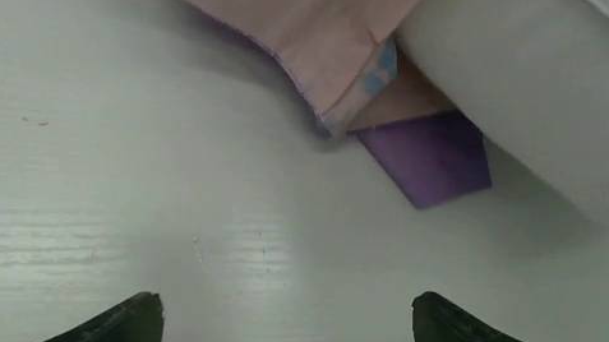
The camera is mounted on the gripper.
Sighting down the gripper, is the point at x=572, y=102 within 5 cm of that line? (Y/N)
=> N
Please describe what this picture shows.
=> The picture shows folded pink and purple material lying on a pale surface with faint grain lines, beside a smooth whitish object, with two dark gripper tips visible at the bottom edge.
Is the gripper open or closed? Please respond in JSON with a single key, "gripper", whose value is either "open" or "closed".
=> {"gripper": "open"}
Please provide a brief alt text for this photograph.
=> Pink and purple material on pale surface
